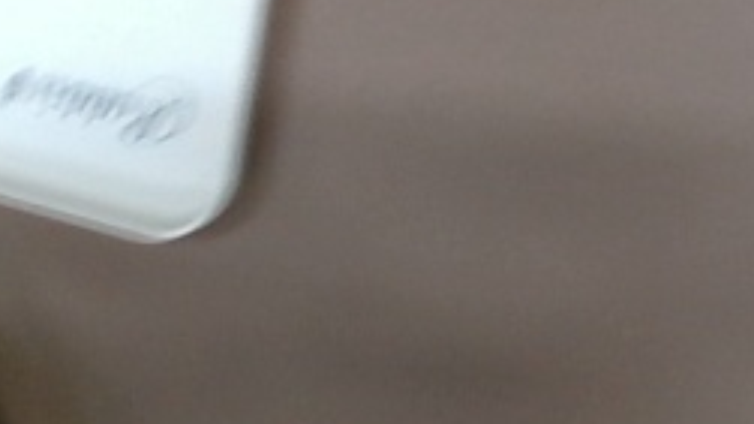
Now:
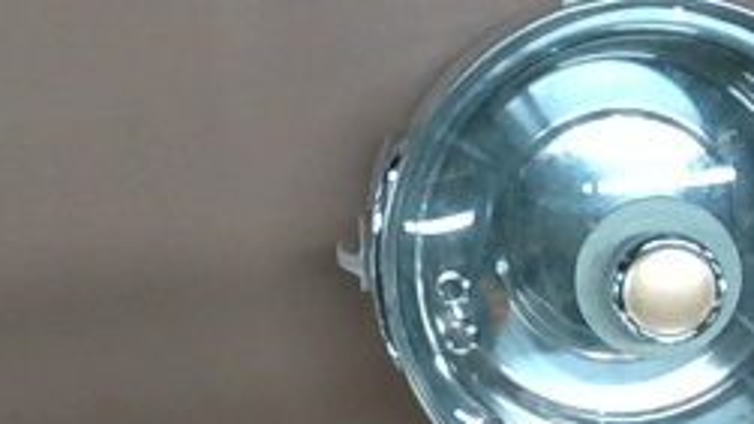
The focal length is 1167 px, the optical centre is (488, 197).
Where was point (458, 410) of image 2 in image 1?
out of view
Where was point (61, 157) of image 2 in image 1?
[540, 290]
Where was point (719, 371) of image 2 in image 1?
out of view
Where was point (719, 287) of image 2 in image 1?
out of view
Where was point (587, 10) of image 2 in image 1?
out of view
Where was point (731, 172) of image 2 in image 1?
out of view
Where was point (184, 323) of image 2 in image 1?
out of view
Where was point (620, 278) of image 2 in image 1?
out of view
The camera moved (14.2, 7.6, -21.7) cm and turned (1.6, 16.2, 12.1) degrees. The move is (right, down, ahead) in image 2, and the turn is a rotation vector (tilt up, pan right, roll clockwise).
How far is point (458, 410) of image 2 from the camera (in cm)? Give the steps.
Same point in image 1: out of view, so can't triangulate
Estimated depth ≈ 53.4 cm
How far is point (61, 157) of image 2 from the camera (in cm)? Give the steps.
Same point in image 1: (540, 290)
Lens distortion: small
With the camera's turn undone = (540, 290) rotated by (-1.6, -16.2, -12.1) degrees = (230, 348)
Parallax in y = 348 - 157 = 191 px
Pixels from centre = 348 - 197 = 151 px
Depth = (focal length · move down - pixels from centre · move ahead) / parallax = (1167 · 7.6 - 151 · (-21.7)) / 191 = (8869.2 - (-3276.7)) / 191 = 12145.9 / 191 = 63.6 cm
